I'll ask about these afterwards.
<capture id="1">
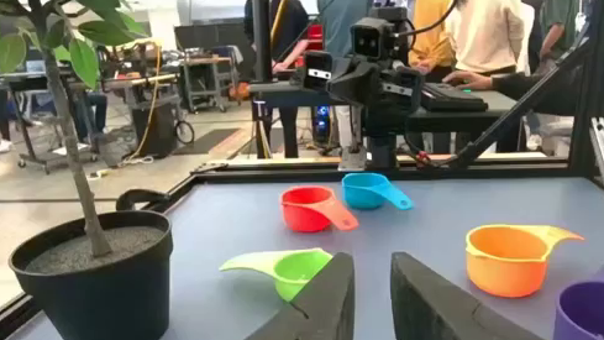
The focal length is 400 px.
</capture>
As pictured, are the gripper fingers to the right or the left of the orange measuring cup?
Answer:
left
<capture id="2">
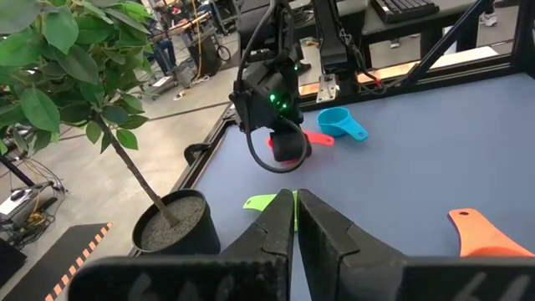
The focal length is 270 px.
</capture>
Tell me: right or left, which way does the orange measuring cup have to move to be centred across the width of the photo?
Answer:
left
